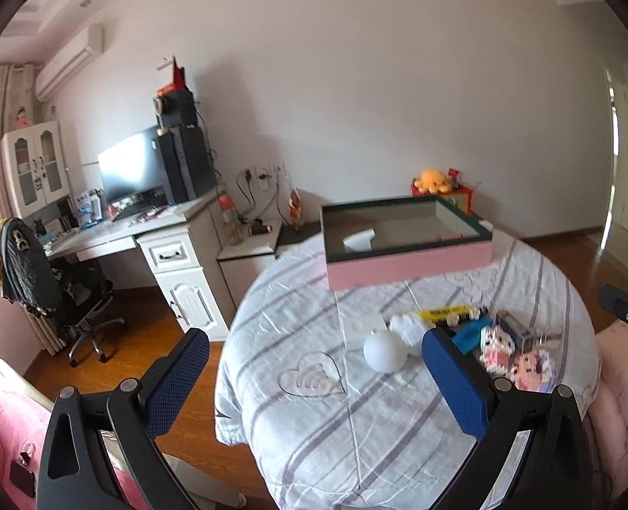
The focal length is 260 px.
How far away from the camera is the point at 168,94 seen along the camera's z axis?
3.070 ft

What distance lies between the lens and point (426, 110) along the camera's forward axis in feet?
4.06

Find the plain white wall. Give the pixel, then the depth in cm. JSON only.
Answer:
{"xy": [382, 85], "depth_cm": 118.4}

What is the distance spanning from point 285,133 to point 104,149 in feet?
4.43

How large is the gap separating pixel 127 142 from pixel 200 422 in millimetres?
1555

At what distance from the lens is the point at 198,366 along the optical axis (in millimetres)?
88

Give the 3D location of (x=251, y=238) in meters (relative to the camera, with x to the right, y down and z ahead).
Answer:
(-0.327, -0.087, 1.333)

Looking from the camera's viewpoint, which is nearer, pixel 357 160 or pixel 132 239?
pixel 132 239

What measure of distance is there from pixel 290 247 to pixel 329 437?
3.643ft

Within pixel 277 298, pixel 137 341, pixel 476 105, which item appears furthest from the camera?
pixel 137 341

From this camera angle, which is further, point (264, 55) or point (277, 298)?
point (264, 55)

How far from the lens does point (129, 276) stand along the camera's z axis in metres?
1.75

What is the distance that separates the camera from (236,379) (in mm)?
266

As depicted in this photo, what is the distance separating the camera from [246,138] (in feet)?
4.33

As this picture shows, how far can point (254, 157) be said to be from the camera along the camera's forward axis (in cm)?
137.4

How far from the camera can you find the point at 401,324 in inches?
9.59

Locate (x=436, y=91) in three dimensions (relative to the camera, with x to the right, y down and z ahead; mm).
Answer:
(727, -975, 1177)

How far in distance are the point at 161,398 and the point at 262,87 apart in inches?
59.48
